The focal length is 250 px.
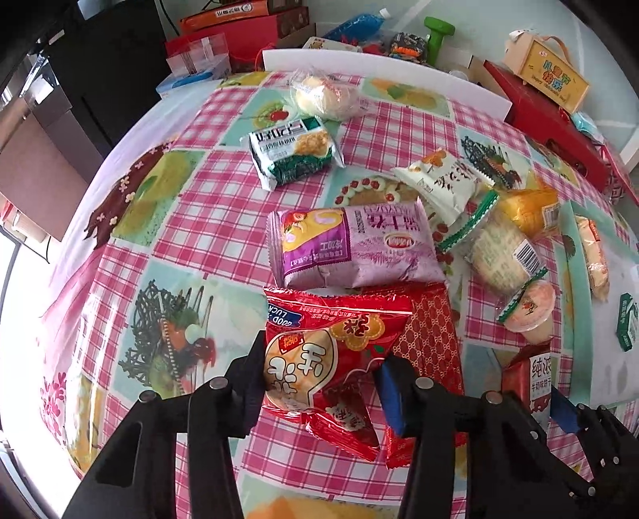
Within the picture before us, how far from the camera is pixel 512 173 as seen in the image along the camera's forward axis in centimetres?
20.0

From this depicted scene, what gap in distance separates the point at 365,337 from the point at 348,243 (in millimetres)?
58

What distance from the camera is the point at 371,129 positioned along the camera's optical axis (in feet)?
0.71

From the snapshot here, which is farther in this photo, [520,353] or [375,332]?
[520,353]

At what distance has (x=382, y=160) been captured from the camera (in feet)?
0.65

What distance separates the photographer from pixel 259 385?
8.1cm

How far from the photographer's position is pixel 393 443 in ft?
0.38

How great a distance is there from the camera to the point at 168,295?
0.517ft

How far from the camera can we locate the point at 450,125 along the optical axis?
218 mm

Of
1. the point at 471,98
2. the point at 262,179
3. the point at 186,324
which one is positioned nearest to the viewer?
the point at 186,324

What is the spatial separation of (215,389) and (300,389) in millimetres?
30

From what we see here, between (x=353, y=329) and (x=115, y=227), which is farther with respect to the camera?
(x=115, y=227)

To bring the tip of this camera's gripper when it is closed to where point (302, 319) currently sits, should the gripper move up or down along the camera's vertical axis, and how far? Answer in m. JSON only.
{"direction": "up", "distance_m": 0.018}

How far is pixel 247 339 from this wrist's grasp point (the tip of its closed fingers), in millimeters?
48

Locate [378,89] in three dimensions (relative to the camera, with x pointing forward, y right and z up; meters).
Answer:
(0.238, 0.075, 0.233)

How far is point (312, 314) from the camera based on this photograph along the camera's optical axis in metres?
0.09

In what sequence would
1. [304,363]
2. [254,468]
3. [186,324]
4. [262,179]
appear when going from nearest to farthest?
[304,363] → [254,468] → [186,324] → [262,179]

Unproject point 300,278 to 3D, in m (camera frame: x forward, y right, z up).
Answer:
(0.131, -0.010, -0.002)

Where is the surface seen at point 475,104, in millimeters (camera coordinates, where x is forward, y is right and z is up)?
(248, 239, 258)

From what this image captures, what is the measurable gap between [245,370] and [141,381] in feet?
0.41

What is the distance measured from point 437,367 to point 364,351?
0.247ft

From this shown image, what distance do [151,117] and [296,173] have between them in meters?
0.30

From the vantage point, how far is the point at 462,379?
12.7 centimetres

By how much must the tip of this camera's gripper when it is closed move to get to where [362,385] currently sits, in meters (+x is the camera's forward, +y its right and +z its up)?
(0.005, 0.027, -0.032)

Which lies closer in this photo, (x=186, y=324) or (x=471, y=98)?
(x=186, y=324)

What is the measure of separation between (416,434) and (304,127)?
213 mm

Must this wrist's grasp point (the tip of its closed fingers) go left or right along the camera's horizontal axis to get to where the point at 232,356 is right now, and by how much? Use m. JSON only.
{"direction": "left", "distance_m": 0.054}
